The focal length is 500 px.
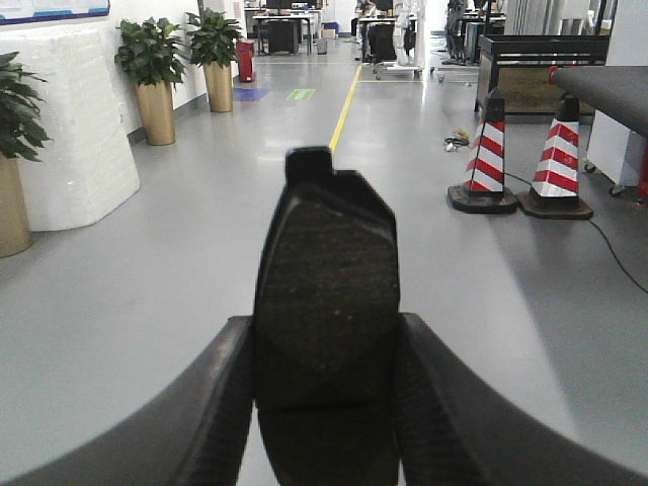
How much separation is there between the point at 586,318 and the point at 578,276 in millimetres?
324

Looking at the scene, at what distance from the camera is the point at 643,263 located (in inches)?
89.80

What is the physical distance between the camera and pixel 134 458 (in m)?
0.071

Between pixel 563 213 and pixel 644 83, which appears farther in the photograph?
pixel 563 213

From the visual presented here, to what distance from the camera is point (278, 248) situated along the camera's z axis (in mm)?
116

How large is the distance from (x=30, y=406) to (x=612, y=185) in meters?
3.273

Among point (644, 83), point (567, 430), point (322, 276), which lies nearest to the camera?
point (322, 276)

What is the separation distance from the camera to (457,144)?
4044mm

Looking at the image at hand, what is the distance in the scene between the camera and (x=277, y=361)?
12.0 cm

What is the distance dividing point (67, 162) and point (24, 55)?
1.751 ft

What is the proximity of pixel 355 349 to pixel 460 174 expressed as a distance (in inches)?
135.57

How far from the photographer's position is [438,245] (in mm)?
2478

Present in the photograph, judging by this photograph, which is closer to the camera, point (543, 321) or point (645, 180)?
point (543, 321)

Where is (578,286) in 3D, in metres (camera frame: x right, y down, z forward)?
(1.079, 0.248, 2.125)

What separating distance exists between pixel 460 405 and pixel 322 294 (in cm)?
4.2

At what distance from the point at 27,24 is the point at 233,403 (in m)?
3.446

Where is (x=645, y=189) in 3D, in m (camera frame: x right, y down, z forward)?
(1.819, -0.212, 2.840)

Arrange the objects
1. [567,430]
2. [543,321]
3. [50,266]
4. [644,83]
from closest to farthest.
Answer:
[567,430] < [543,321] < [644,83] < [50,266]

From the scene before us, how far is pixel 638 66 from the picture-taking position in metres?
2.589

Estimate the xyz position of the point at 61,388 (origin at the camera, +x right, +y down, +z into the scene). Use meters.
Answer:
(-0.826, 0.510, 1.596)

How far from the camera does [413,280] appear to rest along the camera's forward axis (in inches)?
85.59

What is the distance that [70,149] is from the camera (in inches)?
101.36

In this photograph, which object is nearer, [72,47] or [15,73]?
[15,73]
